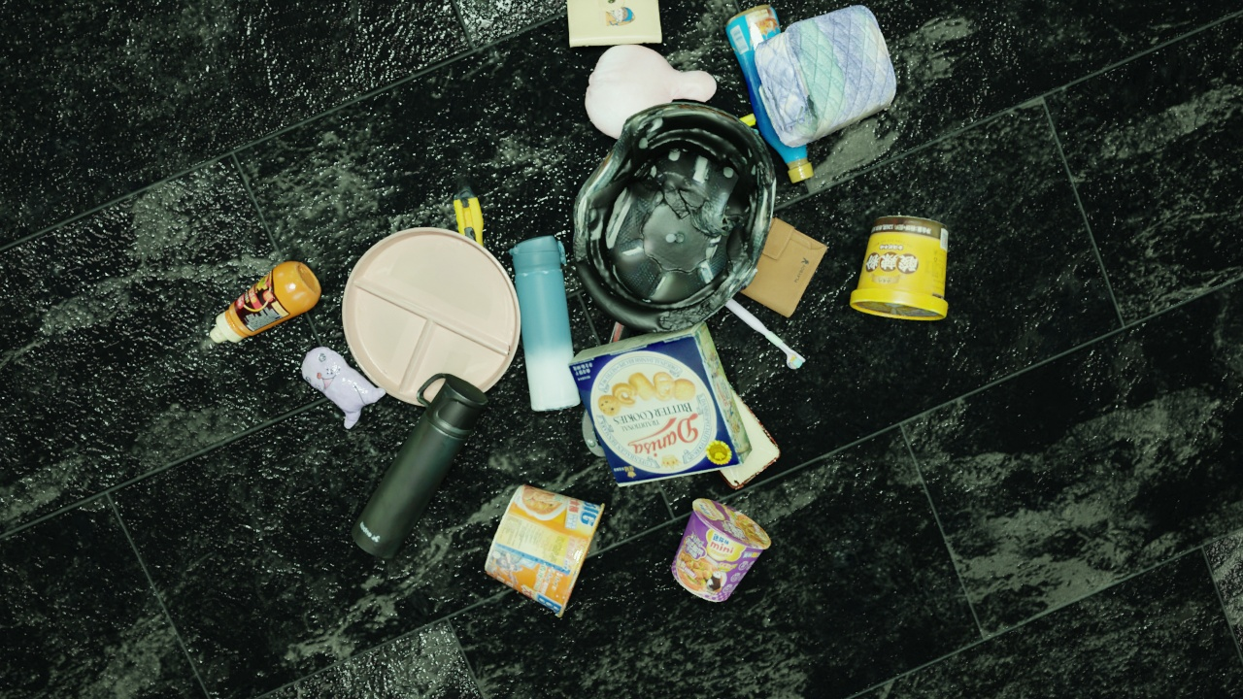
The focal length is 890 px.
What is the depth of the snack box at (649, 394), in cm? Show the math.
Edges: (585, 437), (736, 403)
Physical span parallel to the image plane: about 19.2 cm
Span in pixels = sqrt((736 - 585)^2 + (437 - 403)^2) = 155 px
Distance from the camera = focal length * physical span / span in pixels = 890 * 19.2 / 155 = 110.2 cm
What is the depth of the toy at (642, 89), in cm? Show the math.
Edges: (591, 122), (709, 74)
Physical span parallel to the image plane: about 16.1 cm
Span in pixels = sqrt((709 - 591)^2 + (122 - 74)^2) = 127 px
Distance from the camera = focal length * physical span / span in pixels = 890 * 16.1 / 127 = 112.8 cm
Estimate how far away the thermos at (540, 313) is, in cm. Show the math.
Edges: (536, 236), (559, 410)
Physical span parallel to the image plane: about 22.4 cm
Span in pixels = sqrt((559 - 536)^2 + (410 - 236)^2) = 176 px
Distance from the camera = focal length * physical span / span in pixels = 890 * 22.4 / 176 = 113.3 cm
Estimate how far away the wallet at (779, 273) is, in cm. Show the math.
Edges: (801, 232), (762, 305)
Physical span parallel to the image plane: about 10.8 cm
Span in pixels = sqrt((801 - 762)^2 + (305 - 232)^2) = 83 px
Distance from the camera = focal length * physical span / span in pixels = 890 * 10.8 / 83 = 115.8 cm
